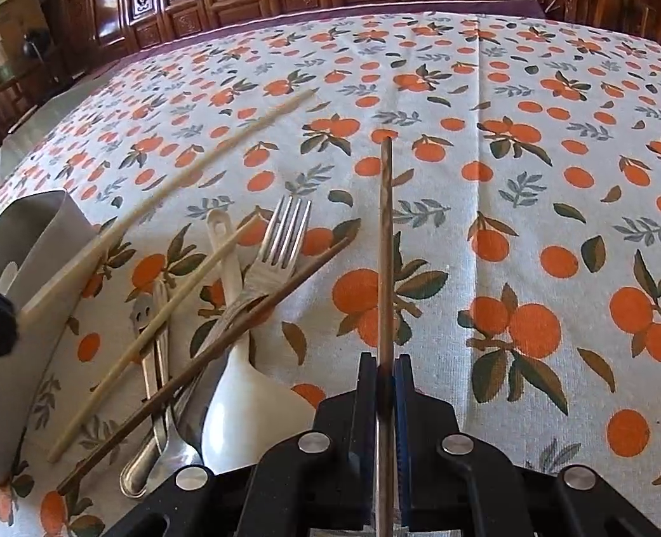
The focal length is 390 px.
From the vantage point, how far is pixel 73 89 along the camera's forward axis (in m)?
0.730

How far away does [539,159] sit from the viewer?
22.8 cm

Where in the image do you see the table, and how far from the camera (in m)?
(609, 198), 0.193 m

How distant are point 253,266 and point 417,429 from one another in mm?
150

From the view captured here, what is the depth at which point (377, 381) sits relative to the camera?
10.8 cm

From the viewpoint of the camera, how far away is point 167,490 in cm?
6.5

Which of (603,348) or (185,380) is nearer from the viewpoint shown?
(603,348)

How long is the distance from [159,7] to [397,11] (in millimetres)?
1021

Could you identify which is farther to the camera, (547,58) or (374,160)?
(547,58)

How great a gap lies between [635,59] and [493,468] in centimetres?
52.2

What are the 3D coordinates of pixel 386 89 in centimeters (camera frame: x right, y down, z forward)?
(4.7, -16.2, 32.5)

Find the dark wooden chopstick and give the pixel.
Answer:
(385, 287)

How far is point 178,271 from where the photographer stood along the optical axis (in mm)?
229

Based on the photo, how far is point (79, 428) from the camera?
17.2 centimetres

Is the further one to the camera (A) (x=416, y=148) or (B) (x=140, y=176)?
(B) (x=140, y=176)

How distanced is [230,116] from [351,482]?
356mm

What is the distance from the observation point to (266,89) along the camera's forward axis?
0.381 m

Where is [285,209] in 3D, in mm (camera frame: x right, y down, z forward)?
(-29, -37, 243)

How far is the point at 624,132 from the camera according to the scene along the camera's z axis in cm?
23.2

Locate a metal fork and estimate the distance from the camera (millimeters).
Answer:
(276, 249), 221 millimeters
